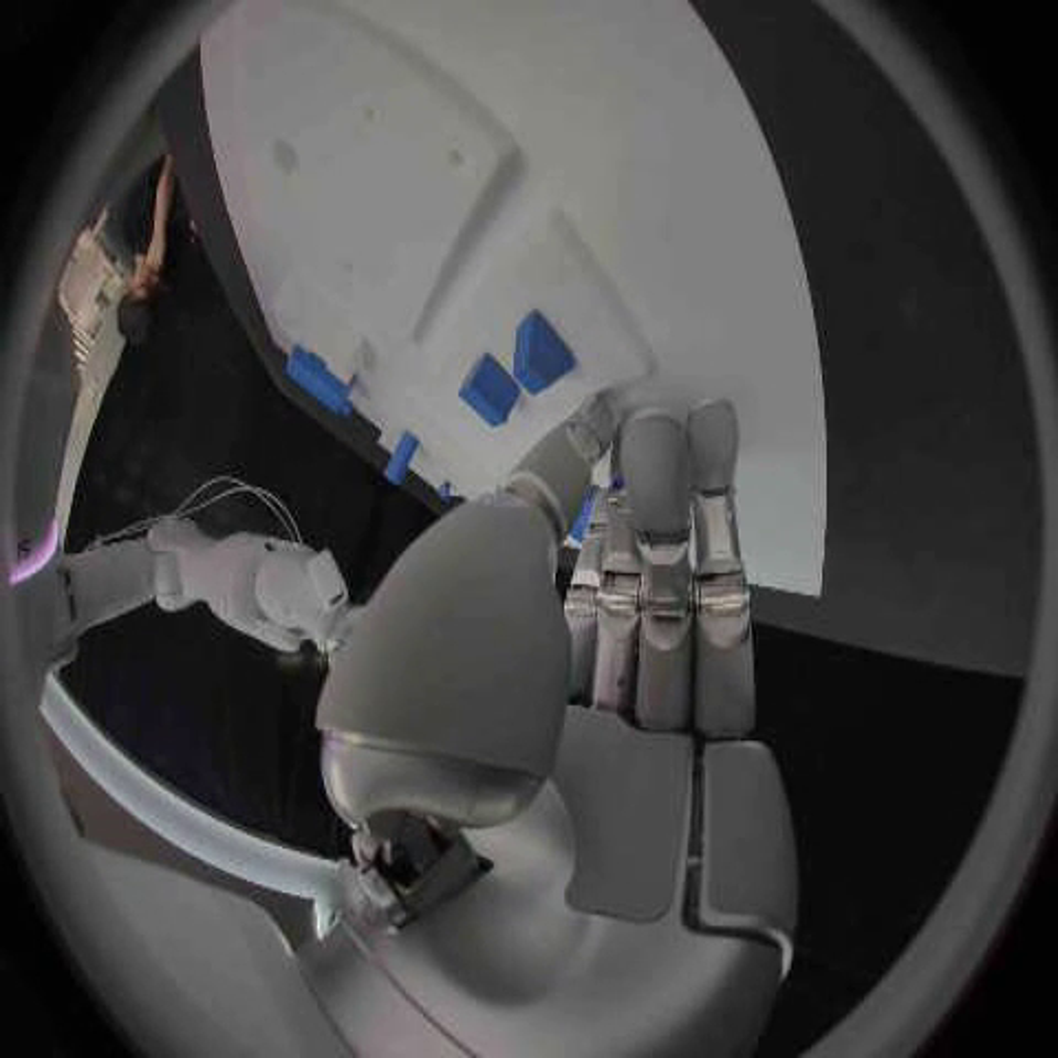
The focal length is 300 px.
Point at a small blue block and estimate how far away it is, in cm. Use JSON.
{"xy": [541, 358], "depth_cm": 8.9}
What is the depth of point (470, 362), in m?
0.134
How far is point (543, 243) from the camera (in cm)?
6.8
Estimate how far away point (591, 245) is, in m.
0.070
